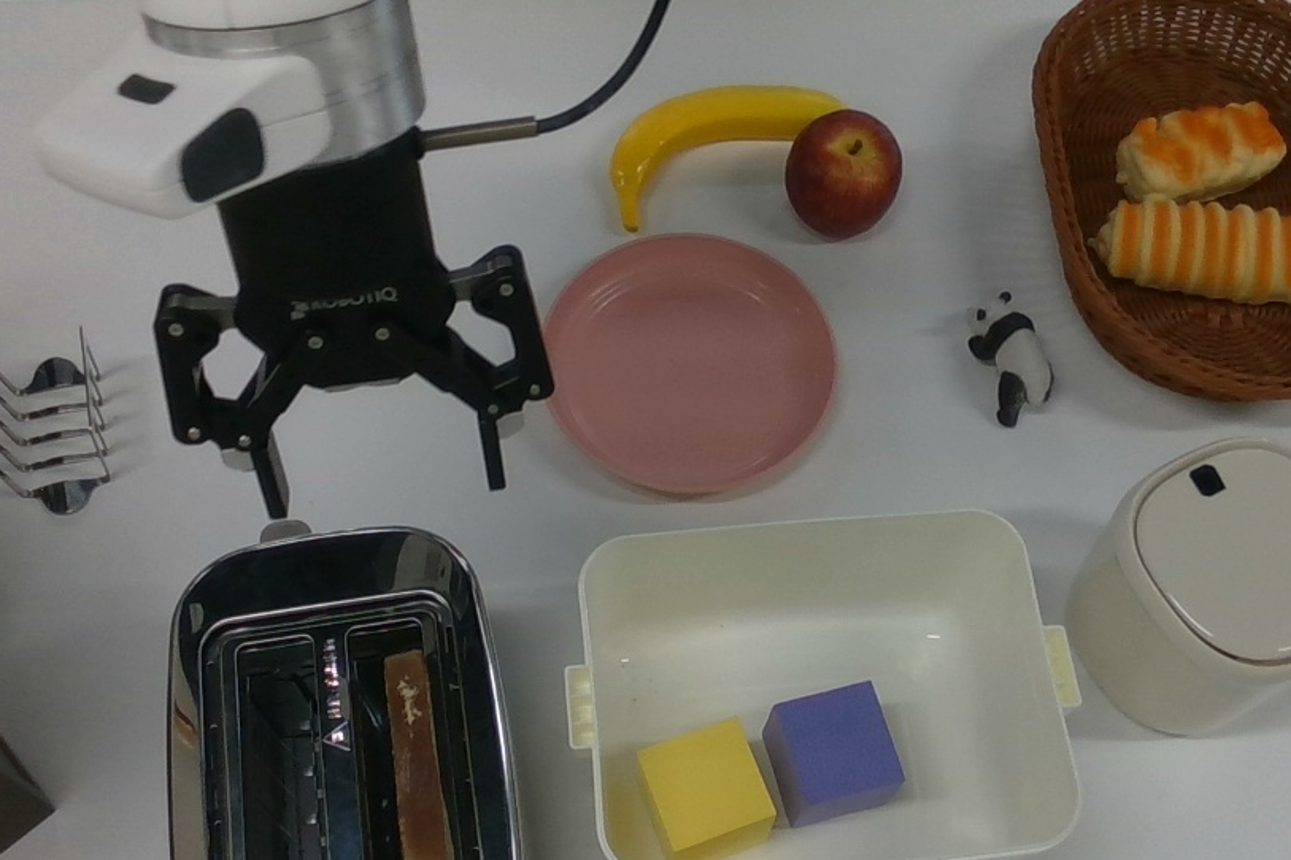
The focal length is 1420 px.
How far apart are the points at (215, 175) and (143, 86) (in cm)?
3.7
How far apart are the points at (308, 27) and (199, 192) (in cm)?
6.2
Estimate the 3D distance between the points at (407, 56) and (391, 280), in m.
0.079
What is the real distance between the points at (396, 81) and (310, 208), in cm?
5.2
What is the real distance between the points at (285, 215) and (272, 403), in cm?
9.2
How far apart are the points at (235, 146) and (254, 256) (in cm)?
6.3
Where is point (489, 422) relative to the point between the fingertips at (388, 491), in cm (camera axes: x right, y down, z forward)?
4.7, -2.8, -2.7
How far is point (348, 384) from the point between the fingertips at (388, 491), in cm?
6.3
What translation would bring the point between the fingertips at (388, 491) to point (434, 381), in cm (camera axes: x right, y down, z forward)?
2.8, -4.3, -5.0
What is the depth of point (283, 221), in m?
0.488
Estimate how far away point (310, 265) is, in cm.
49.8
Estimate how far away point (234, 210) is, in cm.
49.5
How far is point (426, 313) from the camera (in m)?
0.545
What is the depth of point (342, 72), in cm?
45.6
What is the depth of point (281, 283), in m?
0.504
